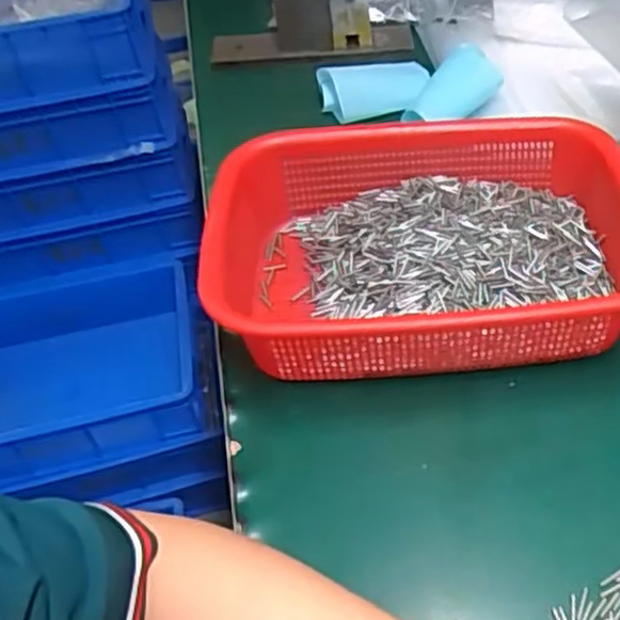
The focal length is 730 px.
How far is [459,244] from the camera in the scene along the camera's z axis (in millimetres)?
499

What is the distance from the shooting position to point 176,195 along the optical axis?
3.939ft

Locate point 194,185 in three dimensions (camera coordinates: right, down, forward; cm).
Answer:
(-17.6, -20.1, 122.5)

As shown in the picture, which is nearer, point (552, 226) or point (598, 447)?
point (598, 447)

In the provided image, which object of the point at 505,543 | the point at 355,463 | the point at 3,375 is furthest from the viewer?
the point at 3,375

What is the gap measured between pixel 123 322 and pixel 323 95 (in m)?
0.724

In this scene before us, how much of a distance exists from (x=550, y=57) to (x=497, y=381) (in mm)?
451

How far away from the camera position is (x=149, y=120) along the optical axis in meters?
1.116

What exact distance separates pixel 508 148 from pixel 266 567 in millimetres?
355

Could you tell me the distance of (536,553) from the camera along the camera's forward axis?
37.6cm

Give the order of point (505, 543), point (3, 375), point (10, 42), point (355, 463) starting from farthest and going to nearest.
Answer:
point (3, 375)
point (10, 42)
point (355, 463)
point (505, 543)

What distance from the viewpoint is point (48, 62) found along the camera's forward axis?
1034 mm

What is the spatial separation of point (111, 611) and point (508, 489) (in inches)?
8.47

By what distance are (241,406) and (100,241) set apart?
2.716 feet

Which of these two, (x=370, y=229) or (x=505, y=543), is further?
(x=370, y=229)

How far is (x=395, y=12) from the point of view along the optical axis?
0.811 meters

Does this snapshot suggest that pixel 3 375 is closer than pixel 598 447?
No

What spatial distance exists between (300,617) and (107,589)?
0.268 feet

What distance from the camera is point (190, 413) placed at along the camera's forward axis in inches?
43.72

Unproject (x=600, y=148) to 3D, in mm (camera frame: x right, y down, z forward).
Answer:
(216, -120, 513)

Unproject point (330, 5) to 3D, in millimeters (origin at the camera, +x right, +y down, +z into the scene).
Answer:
(25, -308, 748)

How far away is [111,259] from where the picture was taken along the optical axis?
4.131 feet

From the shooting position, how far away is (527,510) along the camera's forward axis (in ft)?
1.300
